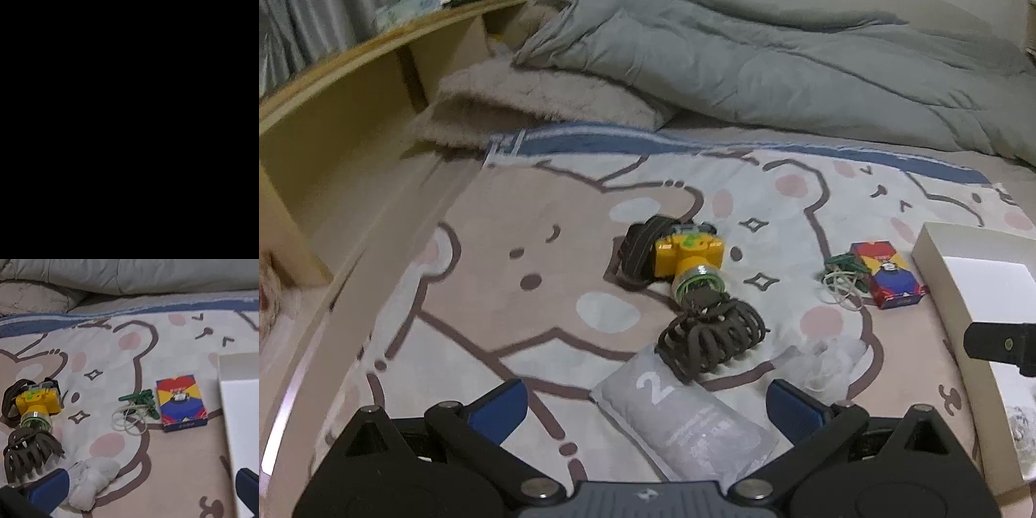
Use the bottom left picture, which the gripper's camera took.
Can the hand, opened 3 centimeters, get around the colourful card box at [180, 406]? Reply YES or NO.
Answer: NO
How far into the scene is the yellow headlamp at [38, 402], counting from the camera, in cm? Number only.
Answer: 37.2
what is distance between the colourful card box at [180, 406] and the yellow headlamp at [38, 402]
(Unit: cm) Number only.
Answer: 21.6
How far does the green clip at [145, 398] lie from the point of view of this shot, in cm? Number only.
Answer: 37.1
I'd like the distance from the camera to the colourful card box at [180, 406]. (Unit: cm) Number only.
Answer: 35.0
